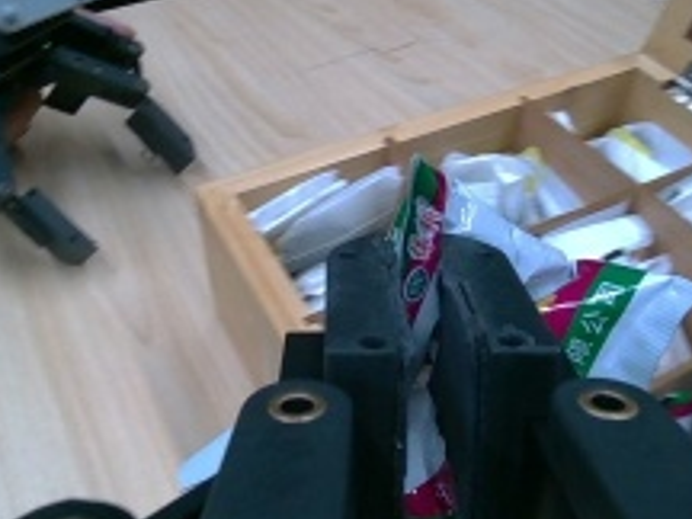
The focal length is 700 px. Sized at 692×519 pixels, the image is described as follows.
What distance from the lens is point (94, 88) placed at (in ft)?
1.171

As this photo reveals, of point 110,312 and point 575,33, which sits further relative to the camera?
point 575,33

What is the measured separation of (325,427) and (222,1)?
525mm

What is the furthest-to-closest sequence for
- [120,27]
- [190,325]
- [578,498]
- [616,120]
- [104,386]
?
[120,27]
[616,120]
[190,325]
[104,386]
[578,498]

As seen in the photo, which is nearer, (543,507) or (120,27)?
(543,507)

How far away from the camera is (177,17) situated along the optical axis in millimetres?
516

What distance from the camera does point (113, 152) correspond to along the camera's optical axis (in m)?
0.401

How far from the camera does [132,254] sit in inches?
13.50

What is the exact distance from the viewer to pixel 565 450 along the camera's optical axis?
0.066 metres

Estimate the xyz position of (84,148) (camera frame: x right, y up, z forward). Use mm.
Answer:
(-151, 64, 402)

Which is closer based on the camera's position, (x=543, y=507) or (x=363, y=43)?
(x=543, y=507)

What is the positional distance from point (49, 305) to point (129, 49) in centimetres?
14.6

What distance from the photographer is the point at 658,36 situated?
1.087 ft

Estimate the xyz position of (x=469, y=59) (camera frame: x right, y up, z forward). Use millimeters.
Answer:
(85, 138, 477)

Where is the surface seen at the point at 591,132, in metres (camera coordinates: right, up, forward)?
(0.121, 0.063, 0.341)

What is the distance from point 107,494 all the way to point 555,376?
225mm

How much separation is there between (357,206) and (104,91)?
170 millimetres

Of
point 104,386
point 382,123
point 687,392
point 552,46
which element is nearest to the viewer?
point 687,392

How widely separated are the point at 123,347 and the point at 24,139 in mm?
178

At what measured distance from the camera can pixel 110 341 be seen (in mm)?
305

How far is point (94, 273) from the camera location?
0.334 m

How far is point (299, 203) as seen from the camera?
259 millimetres

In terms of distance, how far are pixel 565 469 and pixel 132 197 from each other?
1.111ft
